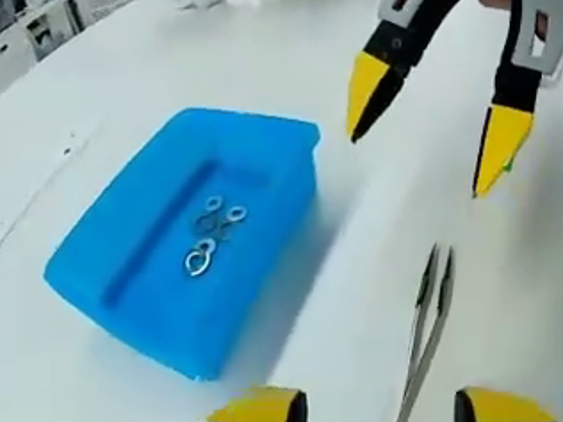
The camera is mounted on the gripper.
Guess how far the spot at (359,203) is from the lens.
25.3 cm.
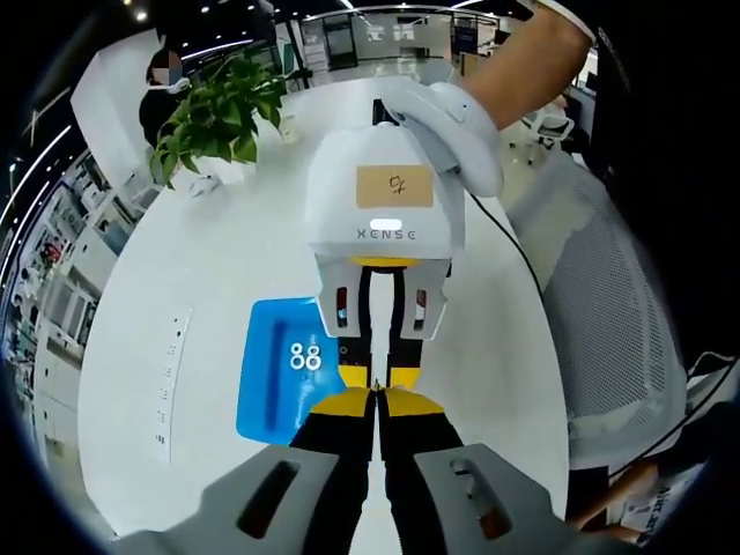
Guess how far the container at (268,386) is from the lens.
26.4 cm.
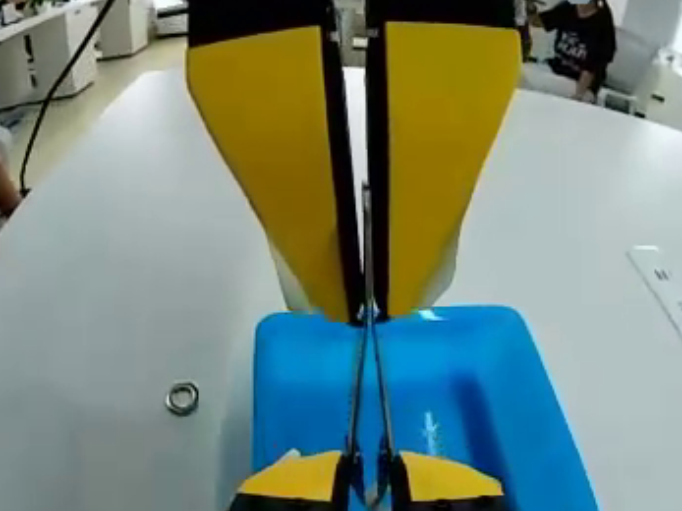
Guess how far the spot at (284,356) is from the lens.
17.9 cm.
